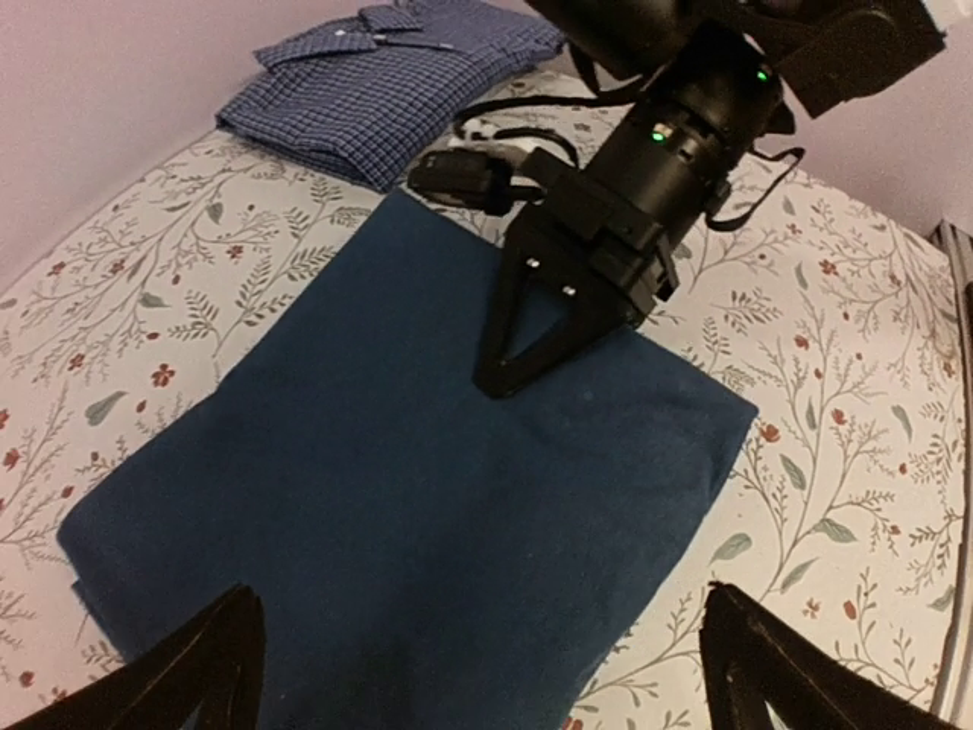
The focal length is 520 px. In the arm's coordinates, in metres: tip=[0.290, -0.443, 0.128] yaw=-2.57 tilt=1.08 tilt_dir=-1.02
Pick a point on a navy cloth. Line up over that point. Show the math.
Navy cloth: pixel (450, 548)
Where the gripper would land: (471, 655)
Error right in the image: about -0.009 m
Error up in the image: about 0.045 m
Image right, in the arm's axes = (cos(yaw), sin(yaw)) = (cos(-2.57), sin(-2.57)) = (-0.841, -0.541)
Image up, in the arm's axes = (-sin(yaw), cos(yaw)) = (0.541, -0.841)
Move = error right * image right + error up * image up = -0.009 * (-0.841, -0.541) + 0.045 * (0.541, -0.841) = (0.032, -0.033) m
Goal = tip + move = (0.290, -0.443) + (0.032, -0.033) = (0.322, -0.476) m
Distance to move = sqrt(0.032^2 + (-0.033)^2) = 0.046 m
Lined up before moving (within 0.02 m)? 0.046 >= 0.02, so no
